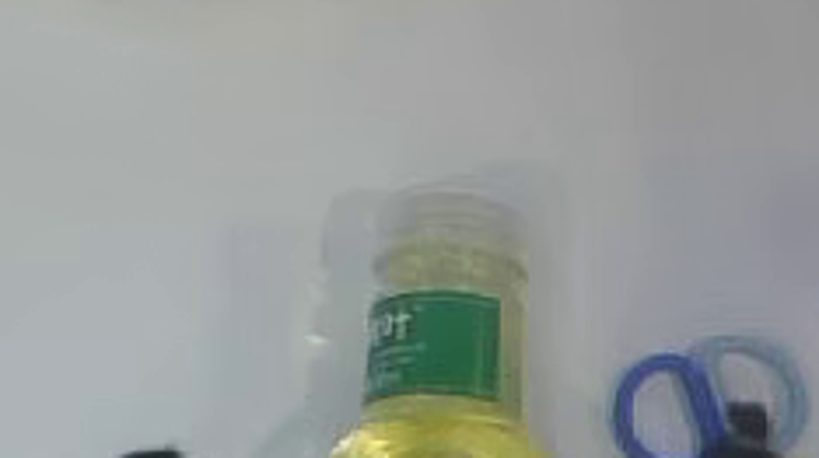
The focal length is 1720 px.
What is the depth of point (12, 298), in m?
0.471
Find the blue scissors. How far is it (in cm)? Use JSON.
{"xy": [701, 372], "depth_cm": 47.7}
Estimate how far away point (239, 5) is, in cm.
51.9
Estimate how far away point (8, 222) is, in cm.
48.1
